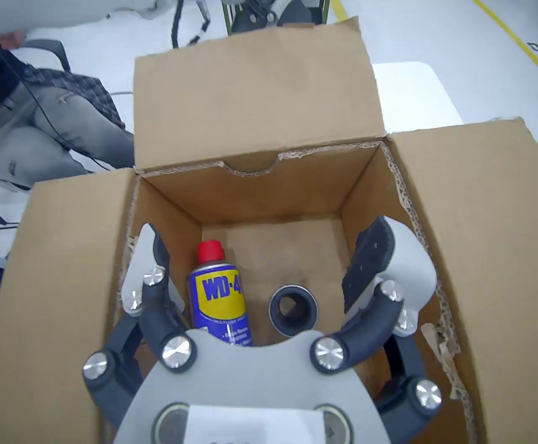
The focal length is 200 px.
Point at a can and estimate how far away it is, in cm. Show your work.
Location: (218, 299)
Edge pixels: (189, 300), (241, 290)
Size in the image = √((241 - 189)² + (300 - 290)²) = 53 px
Physical size ≈ 6.0 cm
Distance = focal length × physical size / size in the image = 200 × 6.0 / 53 = 22.6 cm
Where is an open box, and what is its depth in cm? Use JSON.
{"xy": [260, 198], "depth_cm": 24.3}
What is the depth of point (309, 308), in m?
0.203
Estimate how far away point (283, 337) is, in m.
0.252
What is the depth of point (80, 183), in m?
0.184
